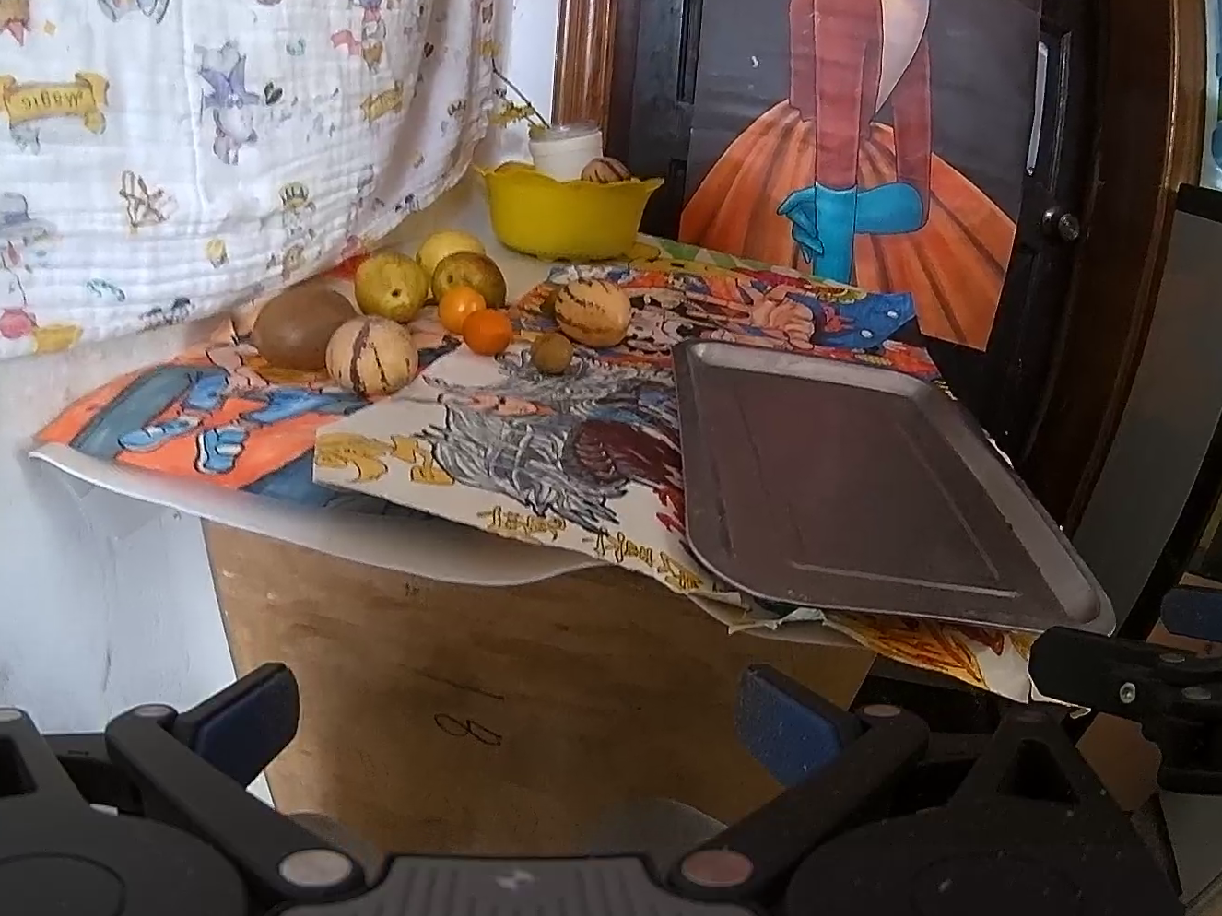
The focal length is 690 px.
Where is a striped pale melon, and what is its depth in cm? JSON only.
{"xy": [372, 357], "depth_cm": 34.8}
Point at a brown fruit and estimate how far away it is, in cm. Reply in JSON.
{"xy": [294, 322], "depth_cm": 36.7}
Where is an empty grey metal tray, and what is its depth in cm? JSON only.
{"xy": [862, 492], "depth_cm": 31.3}
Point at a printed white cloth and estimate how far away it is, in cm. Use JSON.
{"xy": [96, 95], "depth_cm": 23.3}
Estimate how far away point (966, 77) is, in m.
0.77
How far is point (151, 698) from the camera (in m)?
0.42
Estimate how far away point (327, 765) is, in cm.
54.8
